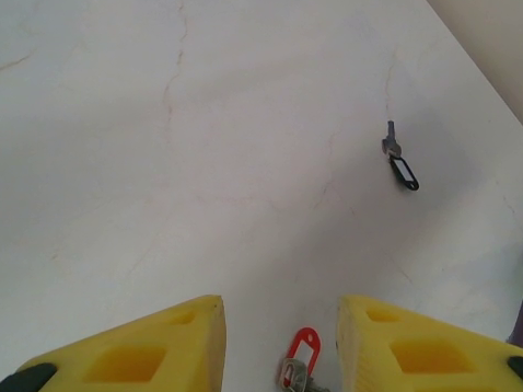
(1) Along the approach vector, what's the offset from the TCP to the loose key near <399, 169>? In m, please. A rough figure will do.
Solution: 0.34 metres
(2) I need to center on the loose key near <399, 169>. Shift left or right?
Solution: Right
